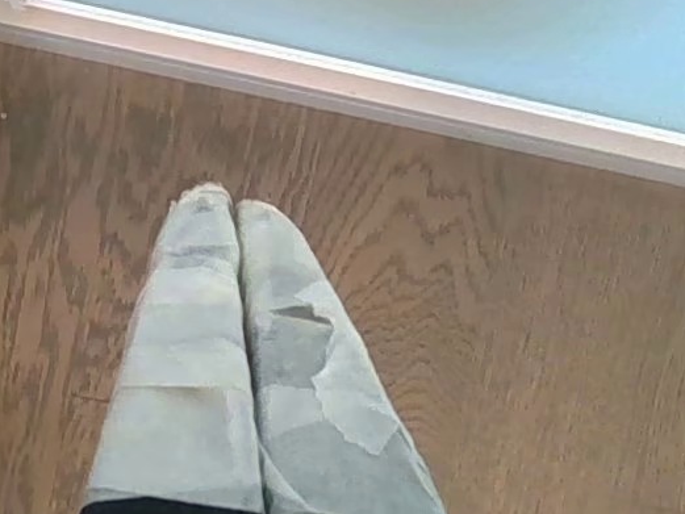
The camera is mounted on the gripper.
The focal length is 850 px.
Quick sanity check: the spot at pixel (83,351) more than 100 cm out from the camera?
nope
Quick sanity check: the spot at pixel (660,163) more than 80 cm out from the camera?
nope
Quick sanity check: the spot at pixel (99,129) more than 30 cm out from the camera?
yep
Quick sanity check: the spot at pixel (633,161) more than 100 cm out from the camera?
nope
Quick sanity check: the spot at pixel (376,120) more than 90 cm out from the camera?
nope
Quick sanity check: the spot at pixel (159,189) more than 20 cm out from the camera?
yep
